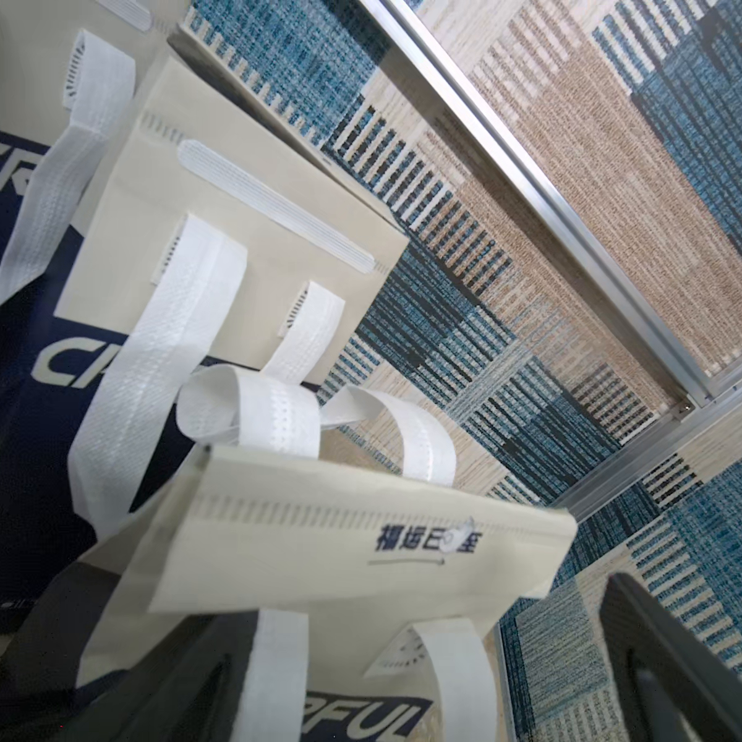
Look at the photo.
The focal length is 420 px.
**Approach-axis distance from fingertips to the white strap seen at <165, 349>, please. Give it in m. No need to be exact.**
0.08 m.

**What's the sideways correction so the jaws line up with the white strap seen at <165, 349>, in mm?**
97 mm to the left to line up with the white strap seen at <165, 349>.

